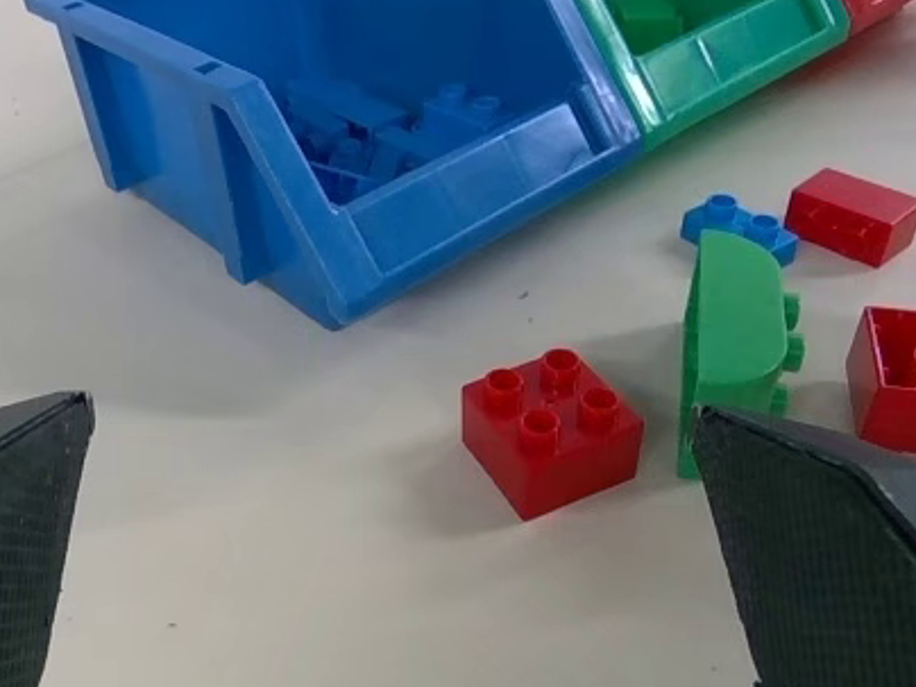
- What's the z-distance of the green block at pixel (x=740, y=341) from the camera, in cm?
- 20.1 cm
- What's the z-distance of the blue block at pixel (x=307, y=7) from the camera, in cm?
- 36.0 cm
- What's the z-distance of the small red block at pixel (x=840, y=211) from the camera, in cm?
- 26.2 cm
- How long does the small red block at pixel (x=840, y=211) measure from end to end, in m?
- 0.036 m
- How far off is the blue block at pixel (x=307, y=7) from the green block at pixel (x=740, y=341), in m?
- 0.235 m
